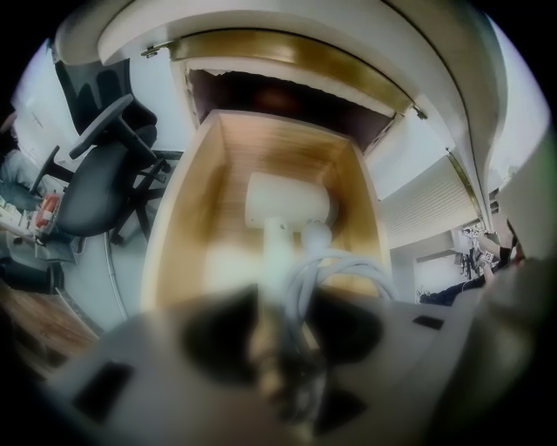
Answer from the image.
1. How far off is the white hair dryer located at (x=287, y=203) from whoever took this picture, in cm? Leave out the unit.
13.7
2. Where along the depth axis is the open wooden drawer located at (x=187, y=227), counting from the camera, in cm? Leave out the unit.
11.3
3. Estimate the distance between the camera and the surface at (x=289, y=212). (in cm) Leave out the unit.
13.9
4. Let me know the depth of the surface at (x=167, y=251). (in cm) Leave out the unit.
8.3
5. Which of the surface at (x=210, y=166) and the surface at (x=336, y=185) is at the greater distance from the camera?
surface at (x=336, y=185)
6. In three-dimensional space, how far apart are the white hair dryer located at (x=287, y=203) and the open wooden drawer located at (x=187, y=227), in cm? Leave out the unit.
10.4
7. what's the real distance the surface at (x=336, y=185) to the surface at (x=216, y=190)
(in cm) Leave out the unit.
18.3
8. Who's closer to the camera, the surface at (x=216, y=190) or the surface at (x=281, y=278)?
surface at (x=281, y=278)
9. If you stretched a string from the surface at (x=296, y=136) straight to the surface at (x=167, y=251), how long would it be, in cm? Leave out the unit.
19.7
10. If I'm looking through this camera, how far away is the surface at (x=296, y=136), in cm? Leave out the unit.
16.3
